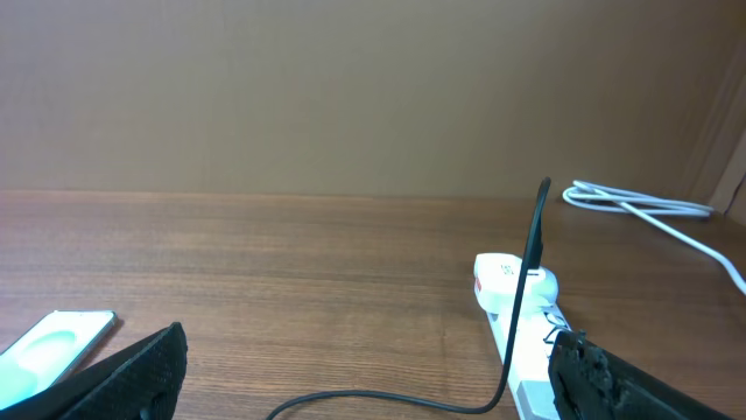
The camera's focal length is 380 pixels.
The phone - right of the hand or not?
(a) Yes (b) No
b
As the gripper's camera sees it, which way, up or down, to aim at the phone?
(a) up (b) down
b
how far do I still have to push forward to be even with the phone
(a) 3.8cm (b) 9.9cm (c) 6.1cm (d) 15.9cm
d
